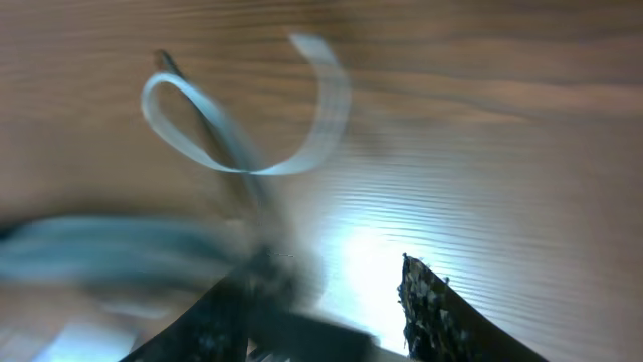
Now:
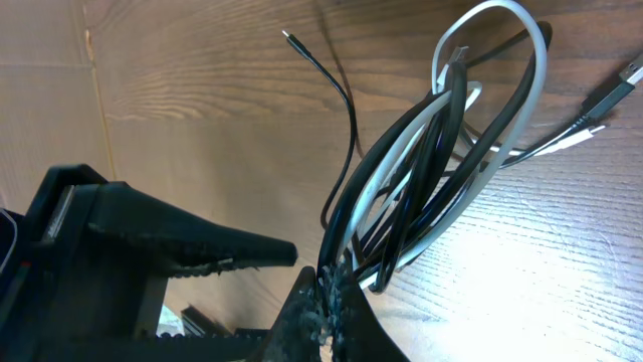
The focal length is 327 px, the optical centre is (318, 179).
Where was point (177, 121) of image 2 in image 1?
[43, 119]
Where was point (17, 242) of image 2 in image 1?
moved
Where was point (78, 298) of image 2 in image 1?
moved
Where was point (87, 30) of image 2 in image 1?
out of view
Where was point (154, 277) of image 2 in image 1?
moved
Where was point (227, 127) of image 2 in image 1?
[124, 130]
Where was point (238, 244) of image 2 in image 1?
moved
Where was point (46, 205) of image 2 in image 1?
moved
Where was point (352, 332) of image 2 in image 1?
on the gripper
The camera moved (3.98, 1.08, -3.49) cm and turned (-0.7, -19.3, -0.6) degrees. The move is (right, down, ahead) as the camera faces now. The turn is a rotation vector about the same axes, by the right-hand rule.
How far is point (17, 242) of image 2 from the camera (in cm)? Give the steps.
Match in image 1: it moved, so can't triangulate
Estimated depth ≈ 11.4 cm
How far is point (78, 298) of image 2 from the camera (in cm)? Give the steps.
Match in image 1: it moved, so can't triangulate
Estimated depth ≈ 11.4 cm
